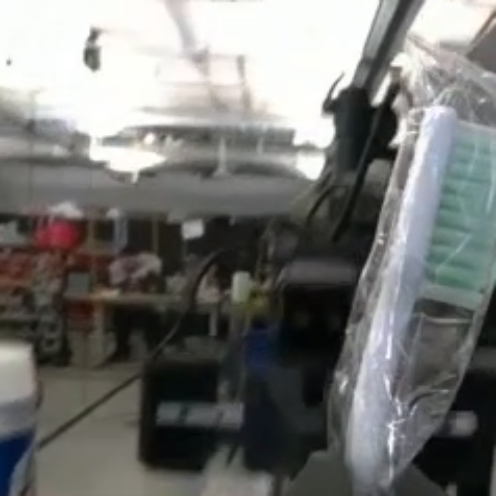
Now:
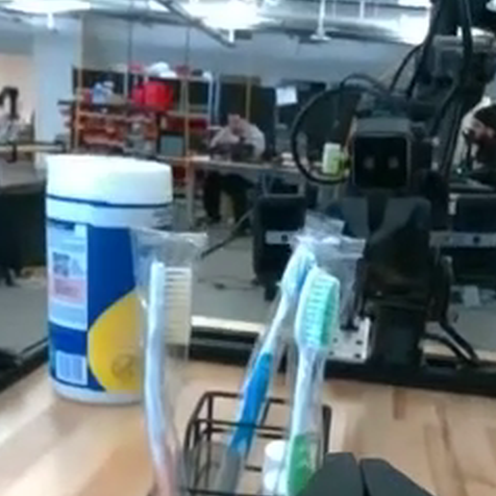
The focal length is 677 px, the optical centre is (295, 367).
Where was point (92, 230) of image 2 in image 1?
out of view
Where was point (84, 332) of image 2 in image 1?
out of view
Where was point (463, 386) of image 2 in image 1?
out of view
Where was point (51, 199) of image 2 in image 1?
out of view
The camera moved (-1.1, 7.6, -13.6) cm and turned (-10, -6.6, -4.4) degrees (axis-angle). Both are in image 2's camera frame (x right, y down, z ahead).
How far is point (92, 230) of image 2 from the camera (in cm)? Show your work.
Match in image 1: out of view, so can't triangulate
Depth by eye: about 56.4 cm
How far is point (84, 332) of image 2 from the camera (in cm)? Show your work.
Match in image 1: out of view, so can't triangulate
Depth by eye: about 59.7 cm
